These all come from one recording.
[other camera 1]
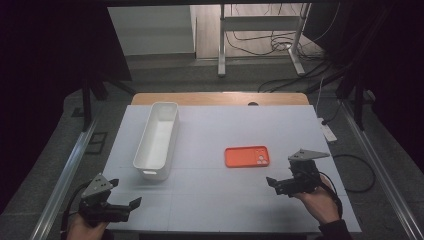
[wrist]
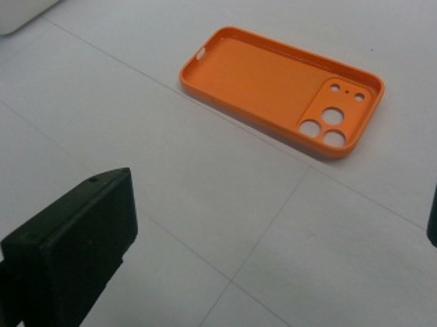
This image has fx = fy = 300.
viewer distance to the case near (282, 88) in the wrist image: 24.1 cm
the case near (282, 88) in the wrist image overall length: 15.7 cm
